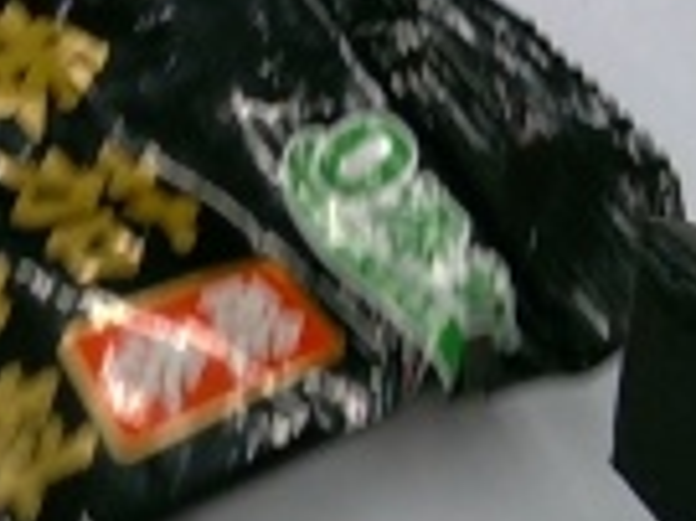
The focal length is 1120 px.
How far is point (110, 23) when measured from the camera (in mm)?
151

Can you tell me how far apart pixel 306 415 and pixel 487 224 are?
0.036 meters

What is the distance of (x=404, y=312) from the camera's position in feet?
0.485

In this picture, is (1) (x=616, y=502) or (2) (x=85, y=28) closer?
(2) (x=85, y=28)

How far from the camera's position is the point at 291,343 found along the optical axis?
0.145 meters

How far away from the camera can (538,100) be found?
0.163 metres

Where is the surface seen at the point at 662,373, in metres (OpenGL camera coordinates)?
(0.025, -0.009, -0.097)

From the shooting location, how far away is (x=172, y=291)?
14.2 cm

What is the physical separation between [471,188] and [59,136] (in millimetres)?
56

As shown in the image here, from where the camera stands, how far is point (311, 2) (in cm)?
15.9

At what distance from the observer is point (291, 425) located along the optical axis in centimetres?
14.1

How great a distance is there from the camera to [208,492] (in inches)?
5.39

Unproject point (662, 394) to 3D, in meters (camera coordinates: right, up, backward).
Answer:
(0.025, -0.011, -0.097)

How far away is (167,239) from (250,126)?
0.020 m

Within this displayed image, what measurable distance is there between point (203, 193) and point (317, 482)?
0.044 m

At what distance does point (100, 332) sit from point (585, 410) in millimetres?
77

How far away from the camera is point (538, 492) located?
0.168 m

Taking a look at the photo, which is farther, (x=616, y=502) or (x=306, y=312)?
(x=616, y=502)

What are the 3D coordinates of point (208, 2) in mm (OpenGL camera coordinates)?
(-20, 36, -155)

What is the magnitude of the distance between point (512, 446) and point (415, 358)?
0.030 m
